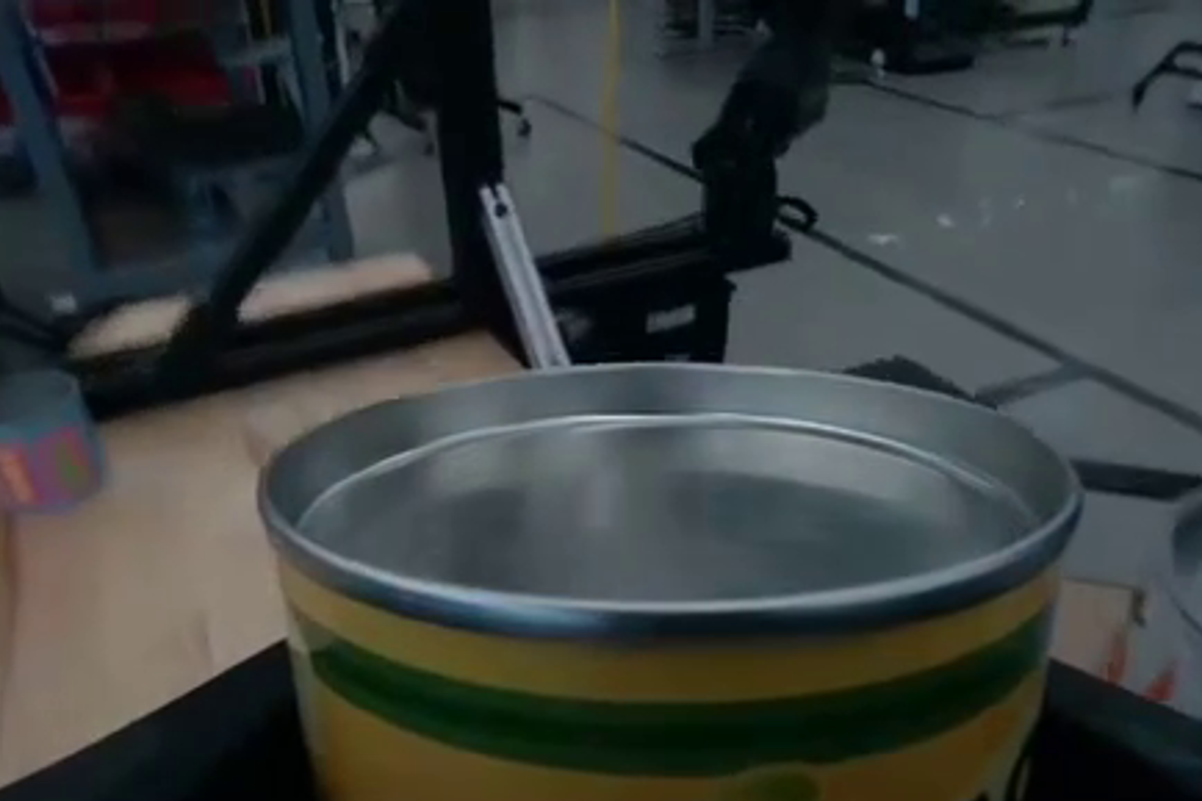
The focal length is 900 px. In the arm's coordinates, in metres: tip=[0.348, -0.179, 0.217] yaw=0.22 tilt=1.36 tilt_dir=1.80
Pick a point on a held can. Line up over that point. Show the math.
Held can: at (674, 697)
Where the gripper would land: (664, 664)
Error right in the picture ≈ -0.003 m
Error up in the picture ≈ -0.038 m
Picture right, in the arm's axes = (cos(yaw), sin(yaw)) = (cos(0.22), sin(0.22)) = (0.976, 0.218)
Picture up, in the arm's axes = (-sin(yaw), cos(yaw)) = (-0.218, 0.976)
Move = error right × picture right + error up × picture up = -0.003 × (0.976, 0.218) + (-0.038) × (-0.218, 0.976) = (0.005, -0.038) m
Target = tip + move = (0.348, -0.179) + (0.005, -0.038) = (0.353, -0.217) m
Distance to move = √(0.005² + (-0.038)²) = 0.038 m
Already lined up (within 0.02 m)? 0.038 ≥ 0.02, so no
